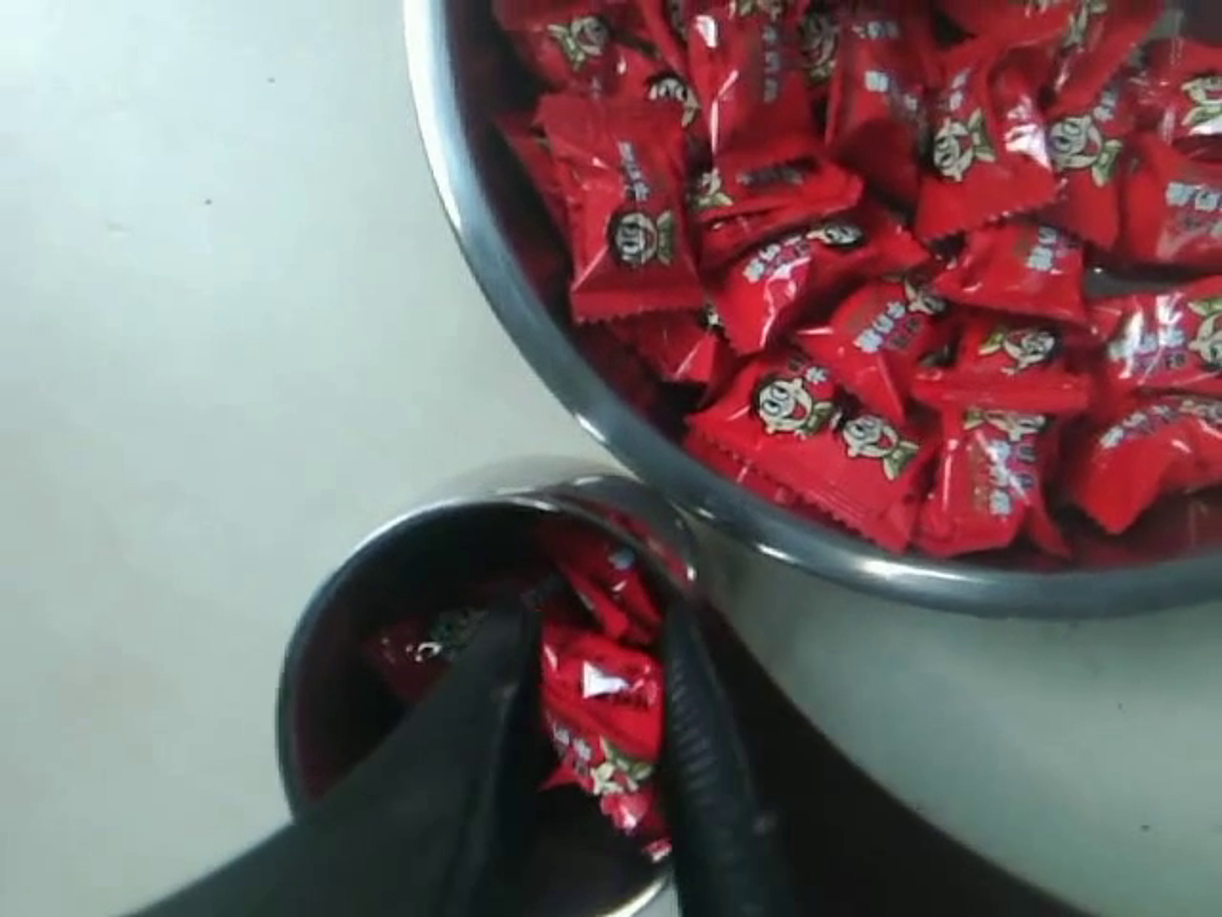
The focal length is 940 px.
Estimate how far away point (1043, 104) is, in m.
0.191
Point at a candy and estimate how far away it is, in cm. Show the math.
Pixel: (1165, 335)
Endpoints: (1156, 293), (1160, 390)
Size in pixels = sqrt((1160 - 1156)^2 + (390 - 293)^2) = 97 px
True size: about 2.0 cm
Depth = focal length * true size / size in pixels = 940 * 2.0 / 97 = 19.4 cm
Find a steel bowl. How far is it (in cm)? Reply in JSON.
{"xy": [468, 81], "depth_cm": 18.7}
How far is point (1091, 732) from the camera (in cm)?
20.5
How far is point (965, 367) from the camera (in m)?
0.192
